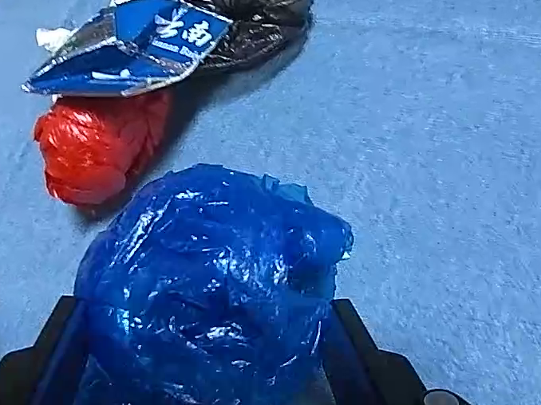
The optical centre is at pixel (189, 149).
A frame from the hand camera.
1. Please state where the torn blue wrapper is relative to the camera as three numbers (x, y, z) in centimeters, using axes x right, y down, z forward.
(-2.7, -5.9, 22.3)
